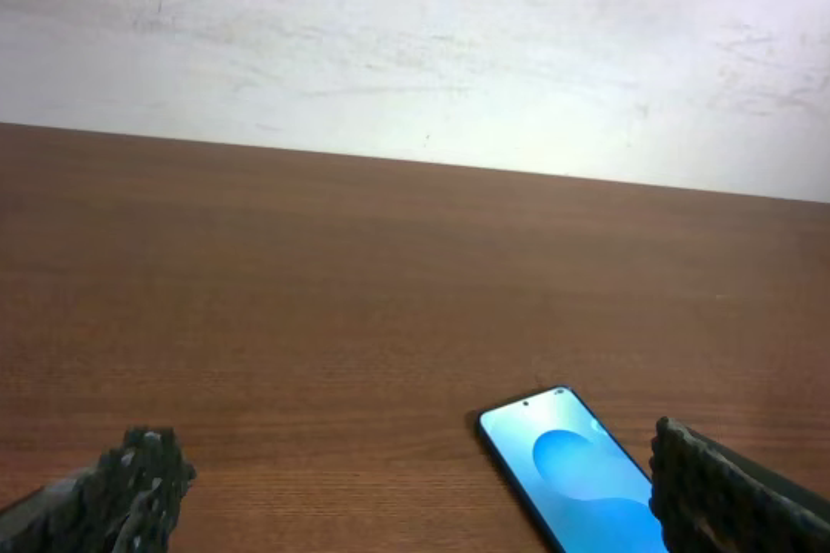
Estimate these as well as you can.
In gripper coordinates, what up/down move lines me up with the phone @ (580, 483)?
Down: 0.154 metres.
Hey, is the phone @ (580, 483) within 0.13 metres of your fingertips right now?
No.
